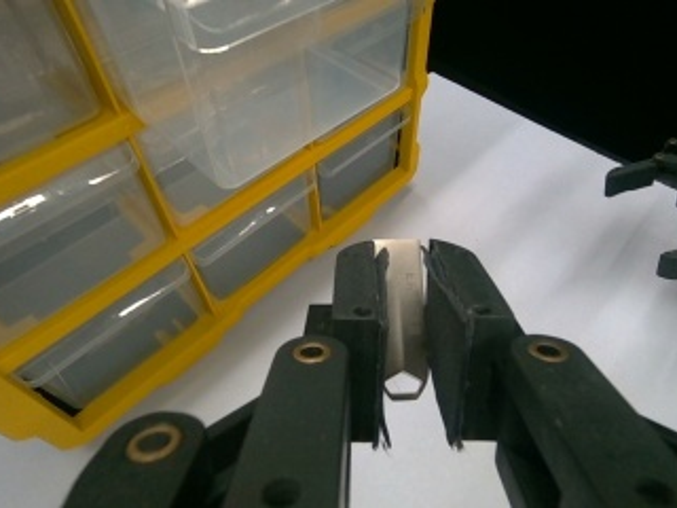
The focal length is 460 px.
- Which has more distance from the camera: pixel (661, 314) or the small metal blade seen at (403, 327)? Tell me briefly.
- Pixel (661, 314).
- Calculate the distance from the small metal blade seen at (403, 327) to the yellow drawer organizer seen at (159, 212). No need to be exact. Tell me briefly.
- Roughly 231 millimeters in a straight line.
- camera to pixel (68, 125) distance pls
No need to be exact. Tell me briefly.
- 219 millimeters, roughly.
- Relative to the camera, is the yellow drawer organizer seen at (159, 212) nearer than pixel (257, 147)? (Y/N)
- N
